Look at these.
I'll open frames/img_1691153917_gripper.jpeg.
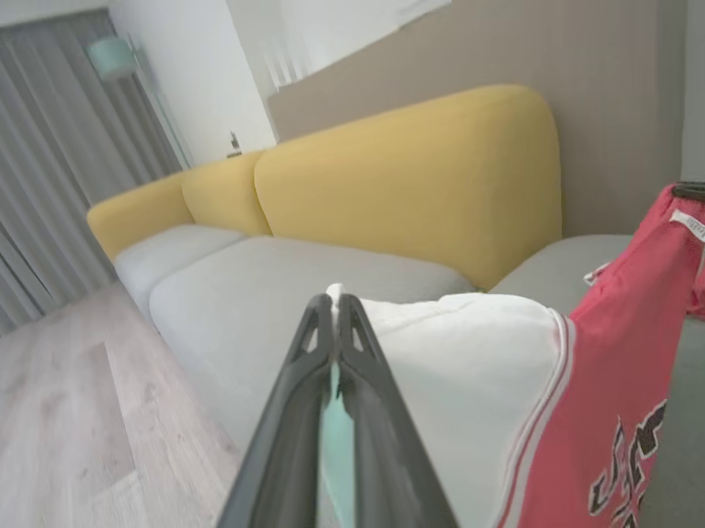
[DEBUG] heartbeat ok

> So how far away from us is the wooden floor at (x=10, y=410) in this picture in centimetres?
149.0
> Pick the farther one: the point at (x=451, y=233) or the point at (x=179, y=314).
point at (x=179, y=314)
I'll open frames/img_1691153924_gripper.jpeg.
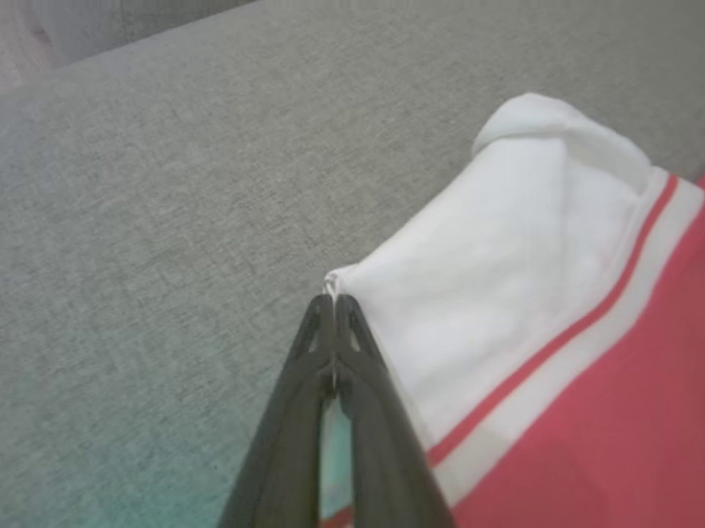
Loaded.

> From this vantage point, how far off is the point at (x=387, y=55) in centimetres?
14.8
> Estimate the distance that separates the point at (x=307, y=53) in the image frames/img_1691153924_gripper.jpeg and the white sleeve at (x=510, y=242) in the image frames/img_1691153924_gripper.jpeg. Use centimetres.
10.8
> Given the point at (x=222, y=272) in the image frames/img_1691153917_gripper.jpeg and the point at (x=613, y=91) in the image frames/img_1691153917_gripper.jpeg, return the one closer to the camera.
point at (x=613, y=91) in the image frames/img_1691153917_gripper.jpeg
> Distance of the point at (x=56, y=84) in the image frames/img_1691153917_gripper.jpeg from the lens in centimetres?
265.8
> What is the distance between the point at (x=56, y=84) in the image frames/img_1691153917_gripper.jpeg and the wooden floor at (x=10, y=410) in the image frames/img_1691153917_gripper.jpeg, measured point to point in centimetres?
252.1
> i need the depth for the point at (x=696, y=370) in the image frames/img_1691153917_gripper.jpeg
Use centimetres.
37.9
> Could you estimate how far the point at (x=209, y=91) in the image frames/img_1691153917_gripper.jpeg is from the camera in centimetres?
212.2
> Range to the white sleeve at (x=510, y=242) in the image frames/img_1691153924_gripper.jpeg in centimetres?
10.3
